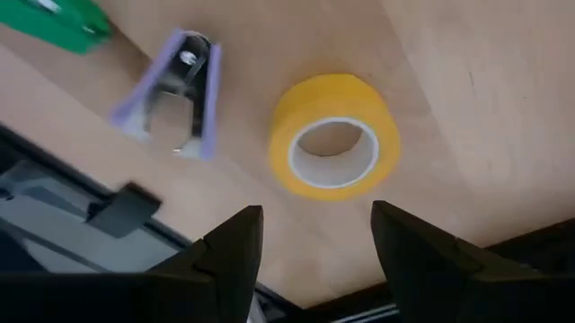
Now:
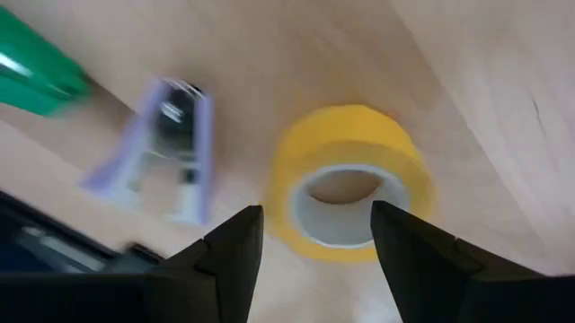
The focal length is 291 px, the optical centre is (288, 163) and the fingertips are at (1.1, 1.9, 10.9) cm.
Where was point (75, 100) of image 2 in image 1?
[100, 39]
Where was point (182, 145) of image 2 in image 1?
[195, 88]
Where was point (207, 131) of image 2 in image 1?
[216, 78]
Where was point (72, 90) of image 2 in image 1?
[97, 29]
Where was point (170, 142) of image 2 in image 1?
[183, 85]
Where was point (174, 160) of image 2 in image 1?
[186, 100]
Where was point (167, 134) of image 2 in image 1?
[181, 78]
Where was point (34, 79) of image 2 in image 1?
[63, 15]
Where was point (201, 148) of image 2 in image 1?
[210, 92]
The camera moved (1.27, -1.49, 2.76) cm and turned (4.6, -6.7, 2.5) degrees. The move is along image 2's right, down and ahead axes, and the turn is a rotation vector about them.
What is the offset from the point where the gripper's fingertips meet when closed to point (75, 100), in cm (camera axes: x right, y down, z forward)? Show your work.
Same point in image 1: (100, 39)
Lens distortion: small
Without the rotation = (100, 39) rotated by (-4.6, 6.7, -2.5) degrees = (145, 79)
Shift in x = 145 - 75 = 70 px
Pixels from centre = 145 - 288 = -143 px
Depth = (focal length · move right - pixels from centre · move ahead) / shift = (291 · 1.27 - (-143) · 2.76) / 70 = (369.57 - (-394.68)) / 70 = 764.25 / 70 = 10.9 cm
Right of the camera = (x - centre x) · depth / focal length = (75 - 288) · 10.9 / 291 = -8.0 cm
Down from the camera = (y - centre y) · depth / focal length = (100 - 163) · 10.9 / 291 = -2.4 cm
From the fingertips = (right, down, depth) - fingertips = (-8.0, -2.4, 10.9) - (1.1, 1.9, 10.9) = (-9.1, -4.3, 0.0) cm
Would the fingertips close on that exact spot? no
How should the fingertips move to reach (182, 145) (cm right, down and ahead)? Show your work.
Same point in image 1: (195, 88)
Lens distortion: small
Without the rotation = (195, 88) rotated by (-4.6, 6.7, -2.5) degrees = (230, 118)
Shift in x = 230 - 182 = 48 px
Pixels from centre = 230 - 288 = -58 px
Depth = (focal length · move right - pixels from centre · move ahead) / shift = (291 · 1.27 - (-58) · 2.76) / 48 = (369.57 - (-160.08)) / 48 = 529.65 / 48 = 11.0 cm
Right of the camera = (x - centre x) · depth / focal length = (182 - 288) · 11.0 / 291 = -4.0 cm
Down from the camera = (y - centre y) · depth / focal length = (145 - 163) · 11.0 / 291 = -0.7 cm
From the fingertips = (right, down, depth) - fingertips = (-4.0, -0.7, 11.0) - (1.1, 1.9, 10.9) = (-5.1, -2.6, 0.1) cm
Would the fingertips close on that exact spot? no
